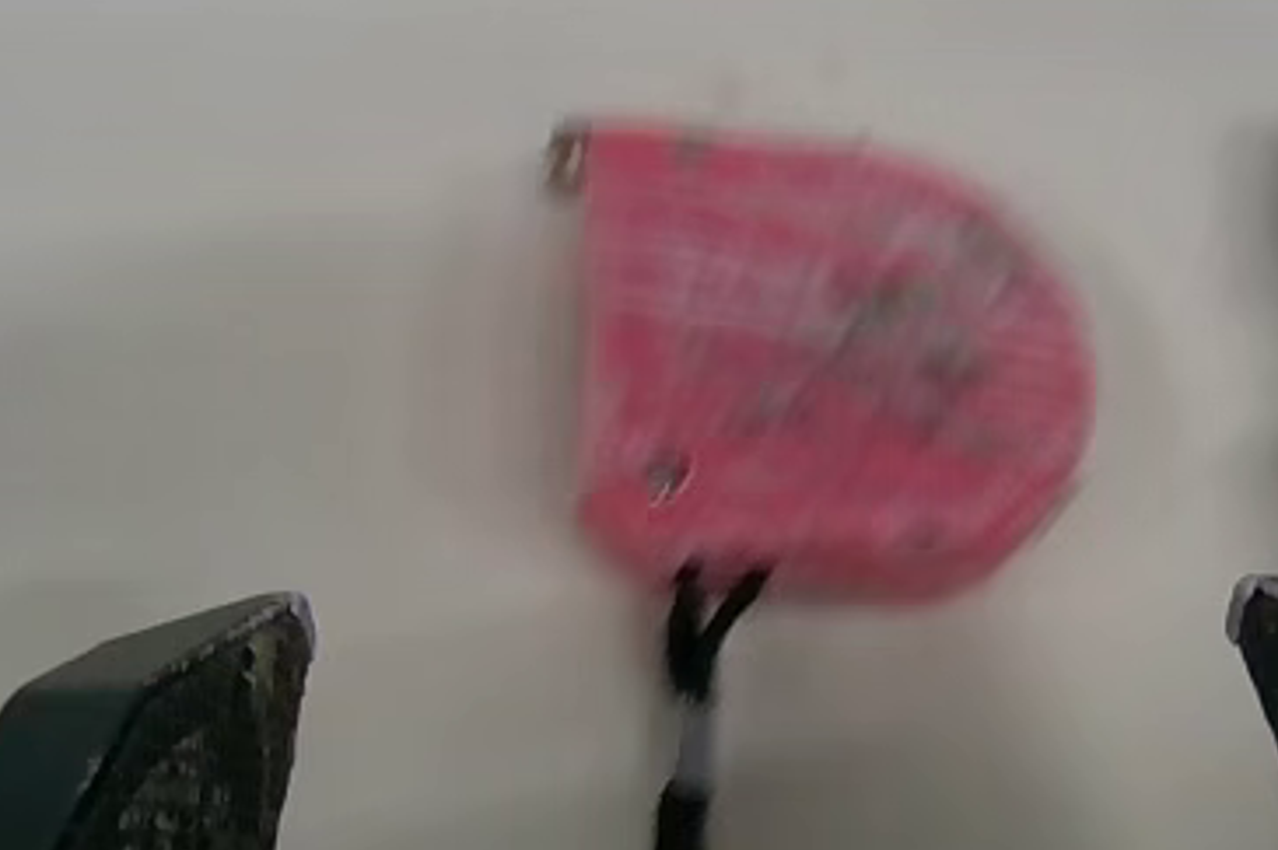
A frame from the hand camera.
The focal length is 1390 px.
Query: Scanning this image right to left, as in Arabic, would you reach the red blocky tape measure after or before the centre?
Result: before
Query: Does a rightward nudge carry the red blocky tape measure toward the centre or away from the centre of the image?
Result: away from the centre
